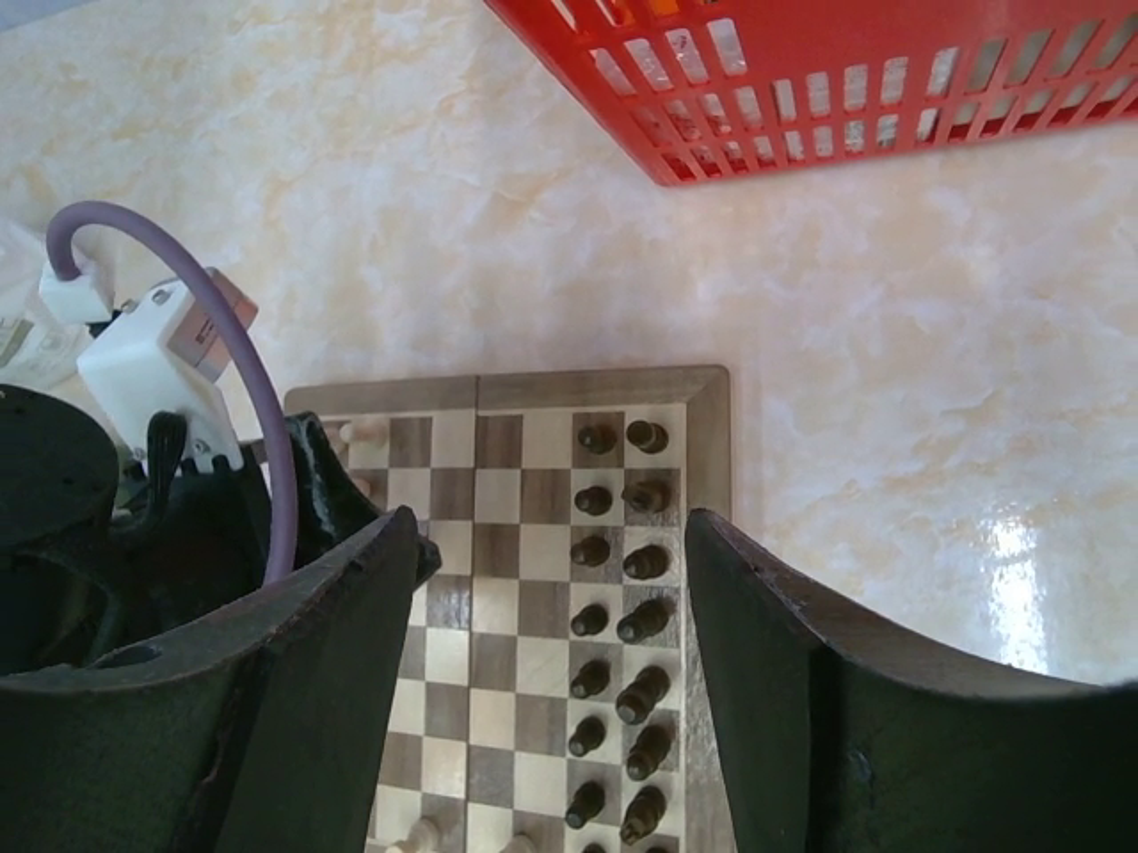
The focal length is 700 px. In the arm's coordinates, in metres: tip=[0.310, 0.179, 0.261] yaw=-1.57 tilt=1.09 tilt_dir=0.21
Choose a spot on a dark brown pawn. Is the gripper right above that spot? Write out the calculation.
Dark brown pawn: pixel (587, 804)
Going straight down, the gripper lands at: (720, 546)
Error right in the image ≈ -0.065 m
Error up in the image ≈ -0.130 m
Image right, in the arm's axes = (cos(yaw), sin(yaw)) = (cos(-1.57), sin(-1.57)) = (0.001, -1.000)
Image up, in the arm's axes = (-sin(yaw), cos(yaw)) = (1.000, 0.001)
Move = error right × image right + error up × image up = -0.065 × (0.001, -1.000) + (-0.130) × (1.000, 0.001) = (-0.130, 0.065) m
Goal = tip + move = (0.310, 0.179) + (-0.130, 0.065) = (0.180, 0.244) m
Length of the move = √((-0.130)² + 0.065²) = 0.145 m
Lined up (within 0.02 m)? 0.145 ≥ 0.02, so no
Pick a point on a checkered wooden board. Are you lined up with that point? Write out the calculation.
Checkered wooden board: pixel (491, 475)
Going straight down, the gripper lands at: (720, 546)
Error right in the image ≈ -0.123 m
Error up in the image ≈ 0.039 m
Image right, in the arm's axes = (cos(yaw), sin(yaw)) = (cos(-1.57), sin(-1.57)) = (0.001, -1.000)
Image up, in the arm's axes = (-sin(yaw), cos(yaw)) = (1.000, 0.001)
Move = error right × image right + error up × image up = -0.123 × (0.001, -1.000) + 0.039 × (1.000, 0.001) = (0.039, 0.123) m
Goal = tip + move = (0.310, 0.179) + (0.039, 0.123) = (0.349, 0.302) m
Length of the move = √(0.039² + 0.123²) = 0.129 m
Lined up (within 0.02 m)? 0.129 ≥ 0.02, so no
